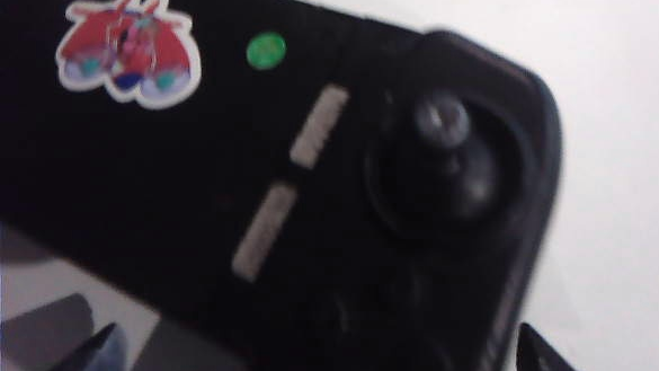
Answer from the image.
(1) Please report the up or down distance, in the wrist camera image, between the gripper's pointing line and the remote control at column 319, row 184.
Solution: up by 18 mm
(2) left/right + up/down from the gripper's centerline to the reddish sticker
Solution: left by 53 mm / up by 30 mm
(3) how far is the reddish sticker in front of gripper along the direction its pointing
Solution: 61 mm
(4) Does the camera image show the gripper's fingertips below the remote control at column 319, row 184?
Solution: yes
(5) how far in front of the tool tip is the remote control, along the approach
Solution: 20 mm
